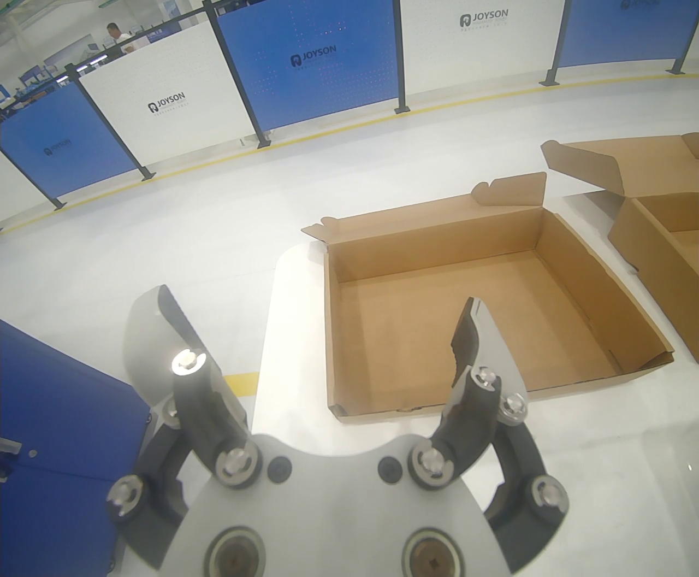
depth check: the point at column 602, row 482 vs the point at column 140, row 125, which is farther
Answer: point at column 140, row 125
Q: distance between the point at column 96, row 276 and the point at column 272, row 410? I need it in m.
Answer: 2.42
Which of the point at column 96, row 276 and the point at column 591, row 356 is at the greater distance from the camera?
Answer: point at column 96, row 276
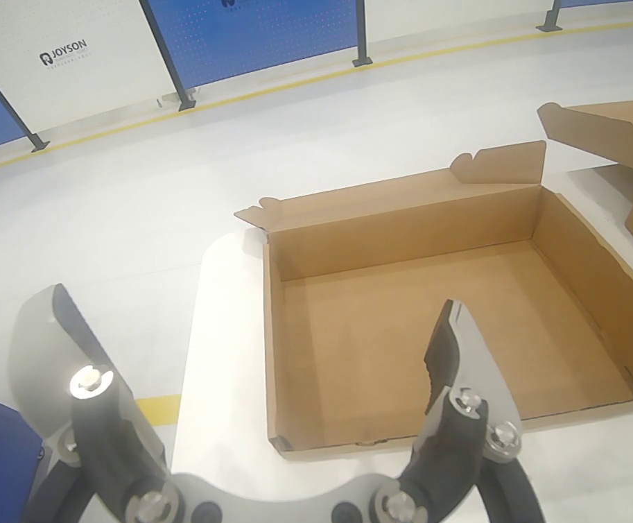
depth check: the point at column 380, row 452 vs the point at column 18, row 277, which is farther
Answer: point at column 18, row 277
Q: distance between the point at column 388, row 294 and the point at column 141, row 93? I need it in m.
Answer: 3.20
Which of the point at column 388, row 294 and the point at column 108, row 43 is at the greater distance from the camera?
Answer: point at column 108, row 43
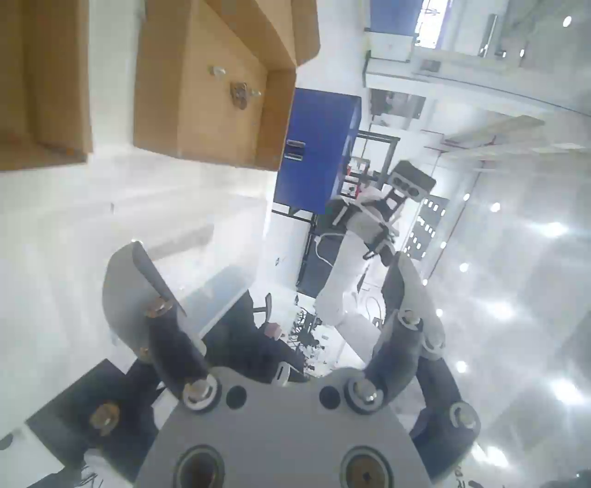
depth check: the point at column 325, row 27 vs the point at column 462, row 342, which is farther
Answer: point at column 462, row 342
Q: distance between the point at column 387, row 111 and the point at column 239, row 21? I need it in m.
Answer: 7.47
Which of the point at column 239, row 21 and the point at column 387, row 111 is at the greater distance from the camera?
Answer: point at column 387, row 111
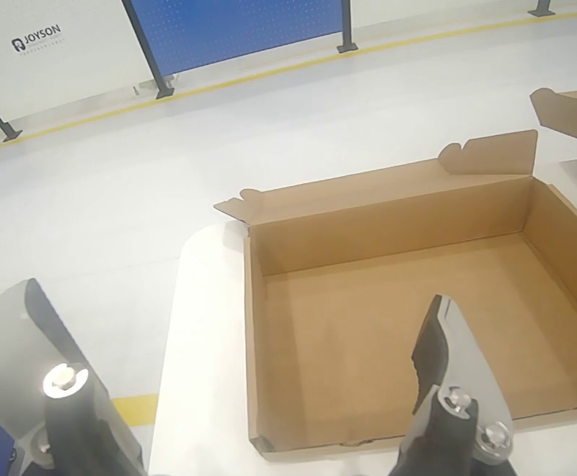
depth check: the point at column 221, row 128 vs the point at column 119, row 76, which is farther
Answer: point at column 119, row 76
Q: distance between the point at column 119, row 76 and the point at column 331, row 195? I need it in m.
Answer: 2.97
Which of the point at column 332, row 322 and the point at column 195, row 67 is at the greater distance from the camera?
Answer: point at column 195, row 67
